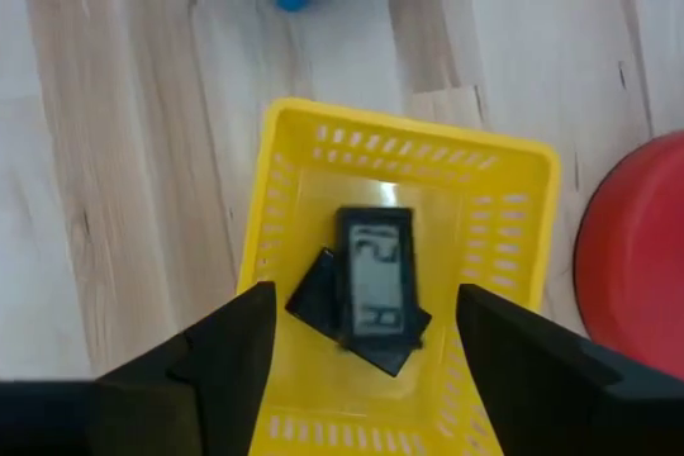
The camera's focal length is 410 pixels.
how far left right up down to get on the yellow tray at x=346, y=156
No need to be exact.
=> left 0 cm; up 2 cm
After going 3.2 cm forward, am I still short of the grey digit display? Return a boolean.
=> true
left or right for the grey digit display
=> right
Depth of the yellow tray from the viewer? No need to be exact.
=> 19 cm
